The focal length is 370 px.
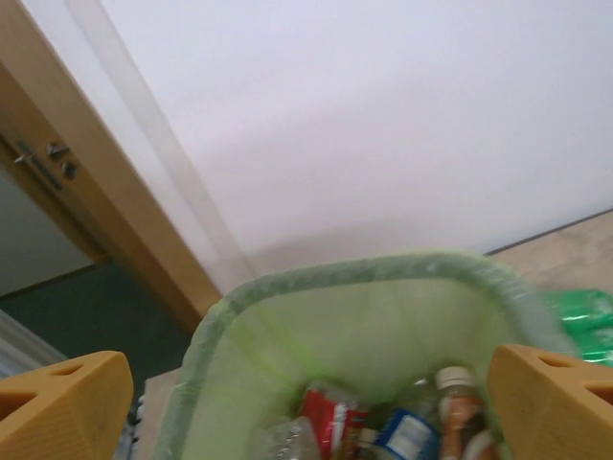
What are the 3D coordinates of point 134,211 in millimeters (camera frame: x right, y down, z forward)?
(-214, -21, 474)

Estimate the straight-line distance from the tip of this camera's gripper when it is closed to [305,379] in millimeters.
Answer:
319

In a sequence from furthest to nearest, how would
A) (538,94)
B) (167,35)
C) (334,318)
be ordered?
(538,94), (167,35), (334,318)

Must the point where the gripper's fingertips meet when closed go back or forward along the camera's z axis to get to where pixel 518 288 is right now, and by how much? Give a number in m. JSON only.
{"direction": "forward", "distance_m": 0.154}

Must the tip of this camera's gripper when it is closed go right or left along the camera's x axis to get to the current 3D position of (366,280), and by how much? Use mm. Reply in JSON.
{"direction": "right", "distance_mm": 52}

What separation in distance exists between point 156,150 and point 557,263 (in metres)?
0.62

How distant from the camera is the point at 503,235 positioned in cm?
63.8

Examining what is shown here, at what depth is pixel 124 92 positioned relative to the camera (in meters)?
0.40

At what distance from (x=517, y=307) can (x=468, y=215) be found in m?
0.38

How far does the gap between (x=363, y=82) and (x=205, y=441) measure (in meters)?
0.39

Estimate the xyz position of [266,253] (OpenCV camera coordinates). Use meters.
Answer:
(-0.055, 0.040, 0.575)

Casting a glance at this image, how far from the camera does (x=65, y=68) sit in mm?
365

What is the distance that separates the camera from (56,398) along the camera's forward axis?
0.226 feet

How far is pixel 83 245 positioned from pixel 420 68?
6.346 feet

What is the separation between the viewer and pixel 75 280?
6.837ft

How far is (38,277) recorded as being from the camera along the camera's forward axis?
6.593 feet

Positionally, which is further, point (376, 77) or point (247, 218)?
point (247, 218)

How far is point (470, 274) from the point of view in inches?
10.72

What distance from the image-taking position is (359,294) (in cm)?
31.7

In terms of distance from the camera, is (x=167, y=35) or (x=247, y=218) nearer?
(x=167, y=35)

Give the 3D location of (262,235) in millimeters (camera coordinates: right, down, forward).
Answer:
(-58, 11, 551)

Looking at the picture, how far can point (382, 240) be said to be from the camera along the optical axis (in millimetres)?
597

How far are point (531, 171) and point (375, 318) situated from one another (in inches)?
15.83

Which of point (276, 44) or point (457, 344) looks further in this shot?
point (276, 44)

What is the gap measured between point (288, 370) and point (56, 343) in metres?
1.87

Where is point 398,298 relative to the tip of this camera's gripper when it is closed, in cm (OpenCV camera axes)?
(8.0, 2.5, 21.9)

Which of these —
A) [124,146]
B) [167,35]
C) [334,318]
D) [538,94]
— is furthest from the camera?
[538,94]
